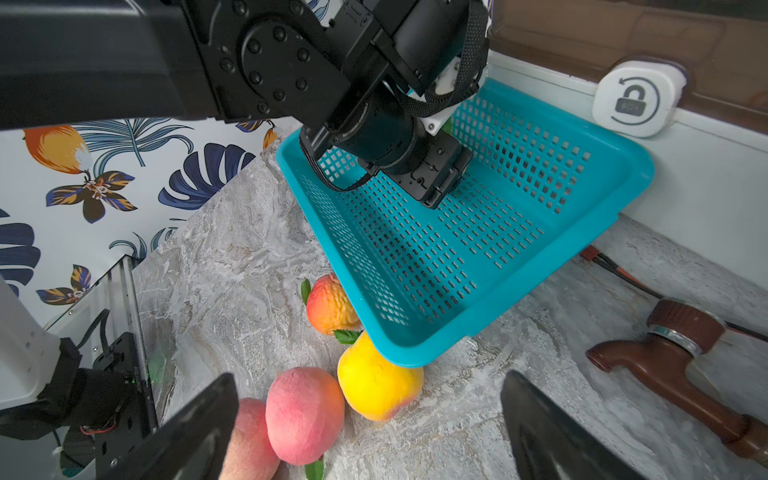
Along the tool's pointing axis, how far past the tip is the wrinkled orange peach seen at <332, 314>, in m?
0.162 m along the approach axis.
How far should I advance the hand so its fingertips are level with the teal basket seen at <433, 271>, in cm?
Still 21.8 cm.
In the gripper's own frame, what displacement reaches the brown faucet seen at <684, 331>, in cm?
The hand-frame displacement from the fingertips to the brown faucet seen at <684, 331> is 23.9 cm right, 6.6 cm down and 9.4 cm forward.
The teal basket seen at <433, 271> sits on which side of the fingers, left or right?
Right!
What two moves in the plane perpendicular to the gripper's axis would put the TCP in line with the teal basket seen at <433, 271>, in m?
To line the gripper up with the teal basket seen at <433, 271> in its own frame, it should move 0.074 m right and 0.098 m down.
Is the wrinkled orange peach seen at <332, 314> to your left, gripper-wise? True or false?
true
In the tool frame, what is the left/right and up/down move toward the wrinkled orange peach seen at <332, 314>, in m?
The gripper should go 0.045 m left and 0.114 m down.
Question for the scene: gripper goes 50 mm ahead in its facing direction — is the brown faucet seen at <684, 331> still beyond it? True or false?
true
